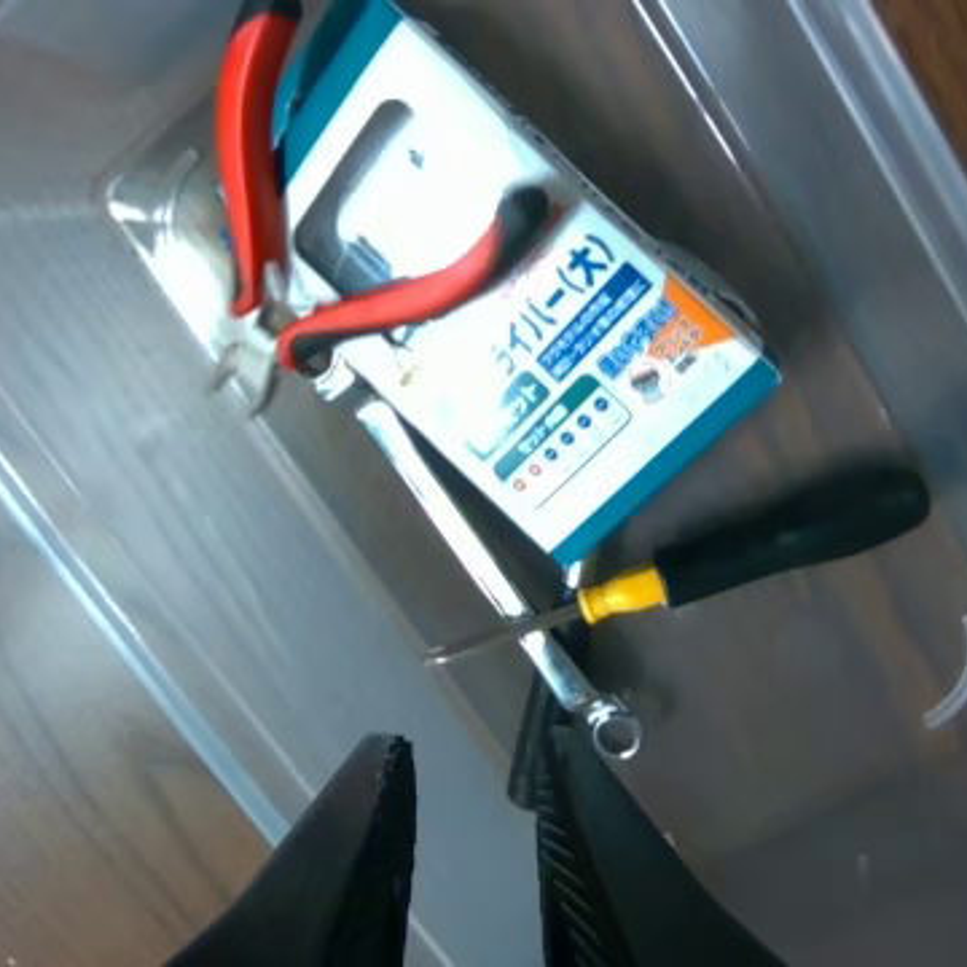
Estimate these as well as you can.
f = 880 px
sideways offset the screwdriver @ column 858, row 509 vs gripper Lining my fingers up with the screwdriver @ column 858, row 509 takes a sideways move of 0.111 meters to the right.
Lateral shift needed to align the end effector with the container @ column 954, row 774? I need to move sideways to line up with the container @ column 954, row 774, and the move is 0.159 meters to the right.
How far forward must the end effector still travel before its fingertips draw even with the screwdriver @ column 858, row 509? Projected onto the approach axis, the distance from the fingertips to the screwdriver @ column 858, row 509 comes to 0.148 meters.
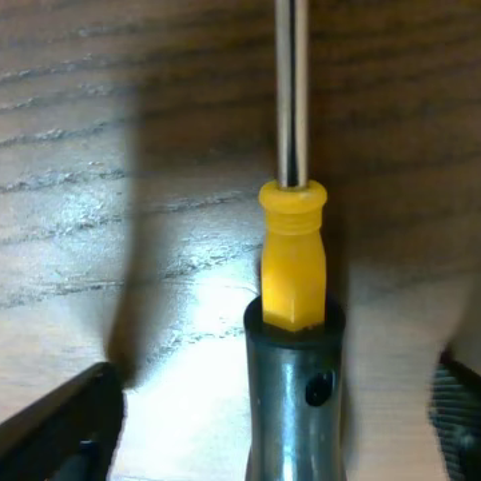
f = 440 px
sideways offset the screwdriver @ column 293, row 315 vs gripper Lining my fingers up with the screwdriver @ column 293, row 315 takes a sideways move of 0.004 meters to the right.
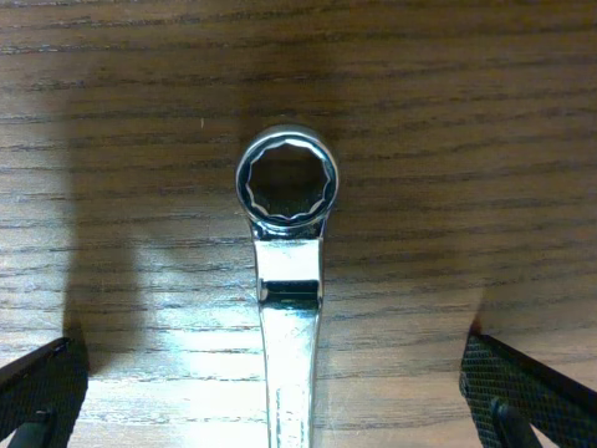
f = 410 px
sideways offset the silver open-ended wrench @ column 287, row 207 vs gripper Lining my fingers up with the silver open-ended wrench @ column 287, row 207 takes a sideways move of 0.004 meters to the right.
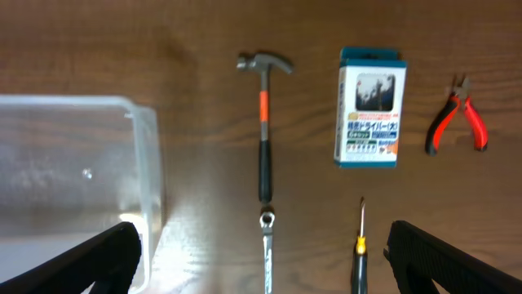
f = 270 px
sideways offset the dark tool handle @ column 449, row 111 vs gripper Lining my fingers up with the dark tool handle @ column 449, row 111 takes a sideways move of 0.250 meters to the right.
